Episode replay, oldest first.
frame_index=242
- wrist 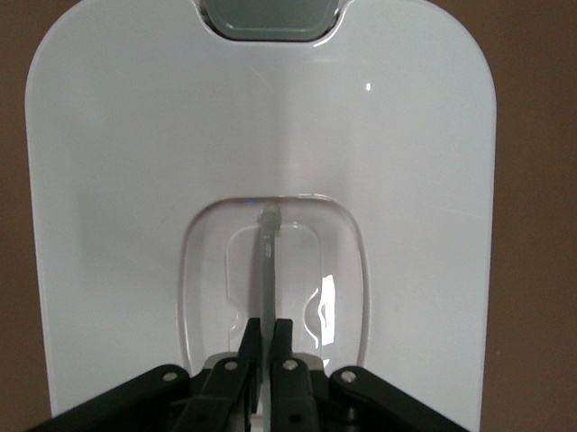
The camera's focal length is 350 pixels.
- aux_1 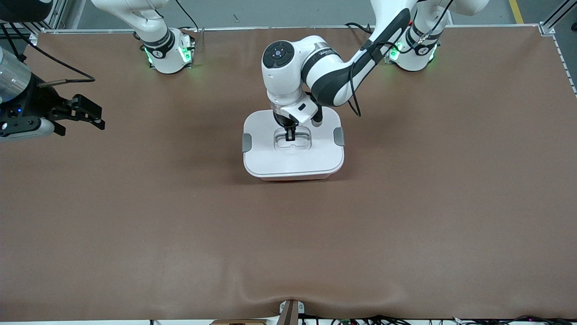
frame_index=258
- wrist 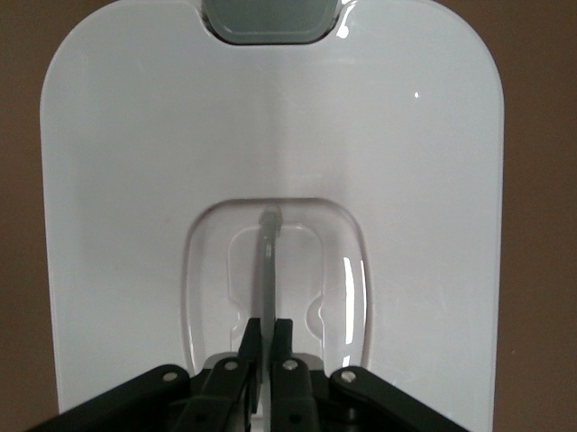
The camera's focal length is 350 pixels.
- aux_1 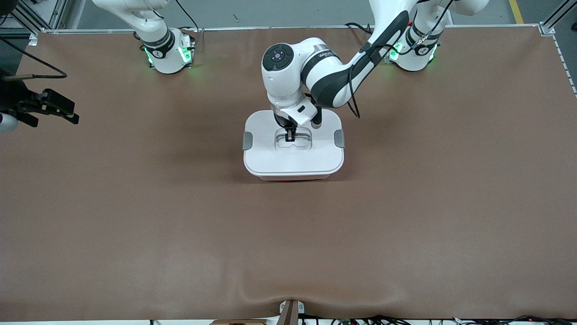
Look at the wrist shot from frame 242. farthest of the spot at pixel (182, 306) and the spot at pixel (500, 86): the spot at pixel (500, 86)
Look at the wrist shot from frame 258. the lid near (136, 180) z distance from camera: 169 mm
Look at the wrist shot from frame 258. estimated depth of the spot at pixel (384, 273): 180 mm
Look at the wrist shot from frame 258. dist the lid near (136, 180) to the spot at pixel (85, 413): 105 mm
